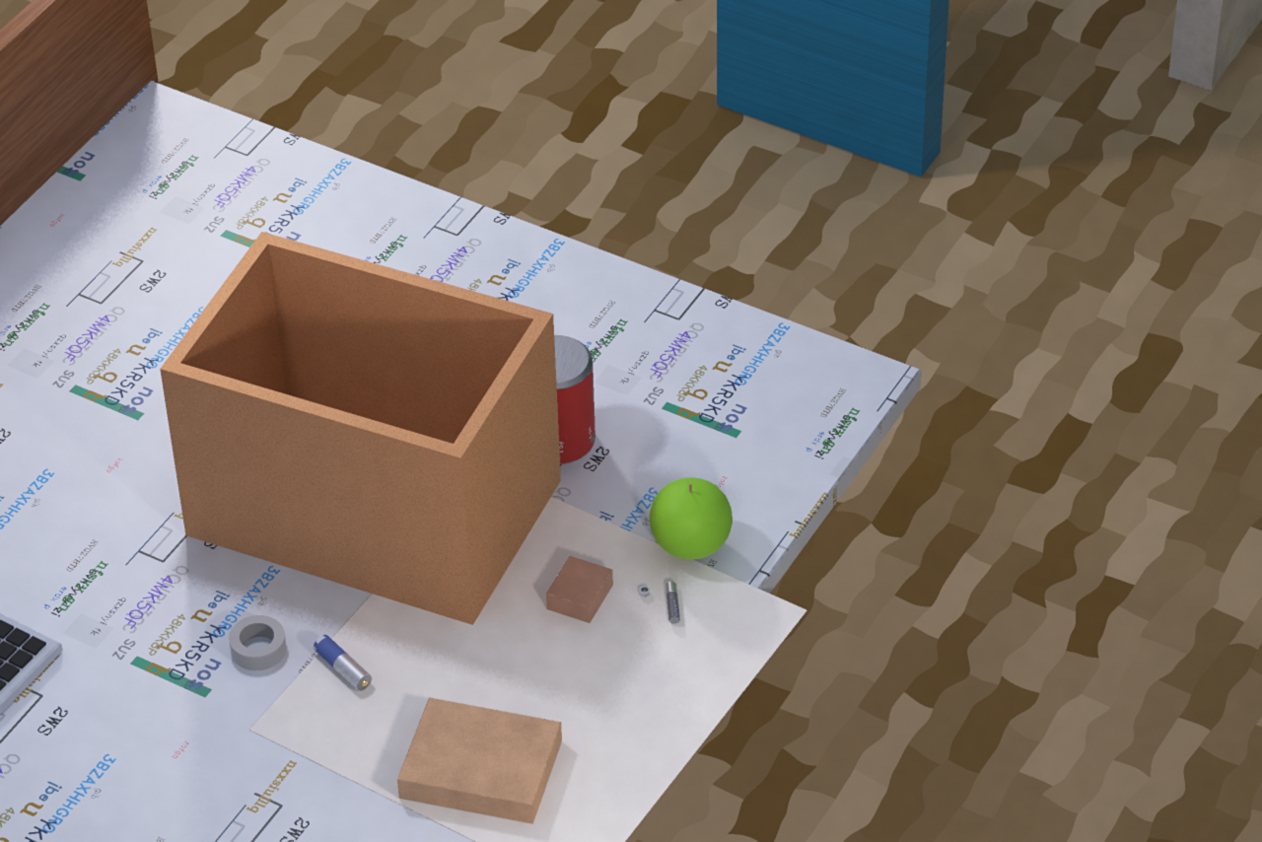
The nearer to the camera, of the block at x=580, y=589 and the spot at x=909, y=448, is the block at x=580, y=589.
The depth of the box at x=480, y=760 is 10.2 feet.
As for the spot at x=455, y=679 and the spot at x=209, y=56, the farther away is the spot at x=209, y=56.
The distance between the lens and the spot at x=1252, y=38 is 16.3 feet.
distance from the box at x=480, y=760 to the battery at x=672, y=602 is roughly 0.9 feet
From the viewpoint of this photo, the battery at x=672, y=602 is 10.7 feet away.
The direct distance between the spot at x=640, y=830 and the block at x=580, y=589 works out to 2.6 feet.
